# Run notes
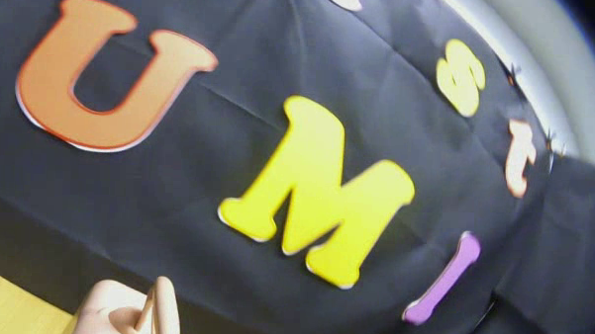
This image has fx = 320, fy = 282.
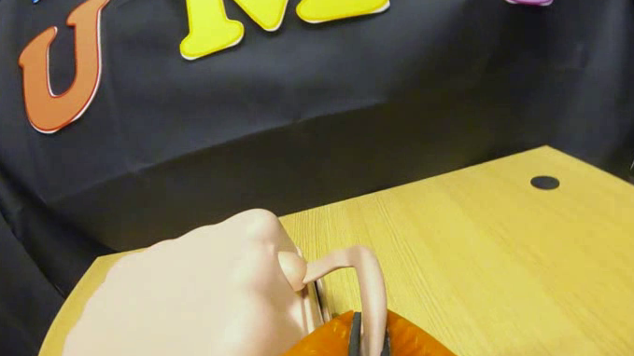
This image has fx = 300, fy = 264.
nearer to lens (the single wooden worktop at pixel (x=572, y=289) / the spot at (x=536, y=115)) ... the single wooden worktop at pixel (x=572, y=289)
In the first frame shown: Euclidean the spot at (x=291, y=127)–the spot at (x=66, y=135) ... 13.7 inches
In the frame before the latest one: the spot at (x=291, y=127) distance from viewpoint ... 19.8 inches
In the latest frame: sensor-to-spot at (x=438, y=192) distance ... 18.2 inches
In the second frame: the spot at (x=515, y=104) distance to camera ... 17.5 inches
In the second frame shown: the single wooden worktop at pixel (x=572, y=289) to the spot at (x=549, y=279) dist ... 1.2 inches
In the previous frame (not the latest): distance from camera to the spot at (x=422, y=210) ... 24.0 inches
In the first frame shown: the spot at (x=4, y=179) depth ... 12.5 inches
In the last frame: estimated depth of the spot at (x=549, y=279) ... 8.8 inches
